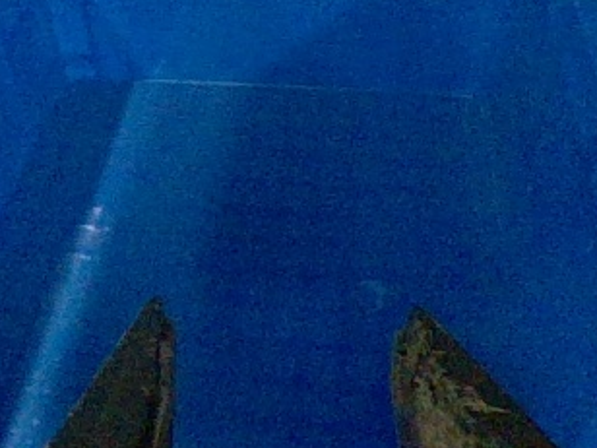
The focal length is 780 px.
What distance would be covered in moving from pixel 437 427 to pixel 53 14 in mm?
488

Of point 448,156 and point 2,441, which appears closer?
point 2,441

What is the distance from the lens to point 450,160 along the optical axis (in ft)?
1.64

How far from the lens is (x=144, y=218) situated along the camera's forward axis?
1.548ft

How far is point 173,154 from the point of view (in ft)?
1.66

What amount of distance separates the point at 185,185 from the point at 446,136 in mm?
172

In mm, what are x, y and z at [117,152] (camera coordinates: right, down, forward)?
(-121, -48, 506)

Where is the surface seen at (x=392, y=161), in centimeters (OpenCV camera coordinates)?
(5.9, -4.0, 50.0)

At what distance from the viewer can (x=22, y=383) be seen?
0.40 meters

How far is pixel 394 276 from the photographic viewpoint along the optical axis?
44.4cm

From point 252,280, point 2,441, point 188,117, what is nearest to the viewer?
point 2,441

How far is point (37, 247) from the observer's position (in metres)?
0.45

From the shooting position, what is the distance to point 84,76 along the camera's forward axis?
1.797ft

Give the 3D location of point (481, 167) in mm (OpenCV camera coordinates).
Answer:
(112, -35, 493)

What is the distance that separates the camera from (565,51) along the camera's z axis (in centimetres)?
34.4

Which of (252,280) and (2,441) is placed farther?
(252,280)

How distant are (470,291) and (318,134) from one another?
5.80 inches

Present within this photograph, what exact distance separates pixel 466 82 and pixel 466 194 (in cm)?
8.7

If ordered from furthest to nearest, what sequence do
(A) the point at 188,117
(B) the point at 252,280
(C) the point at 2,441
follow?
(A) the point at 188,117, (B) the point at 252,280, (C) the point at 2,441

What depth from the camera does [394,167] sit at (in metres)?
0.50

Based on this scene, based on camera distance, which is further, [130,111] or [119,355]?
[130,111]

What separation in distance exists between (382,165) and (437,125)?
0.169 feet

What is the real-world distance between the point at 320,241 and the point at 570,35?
18.4 centimetres
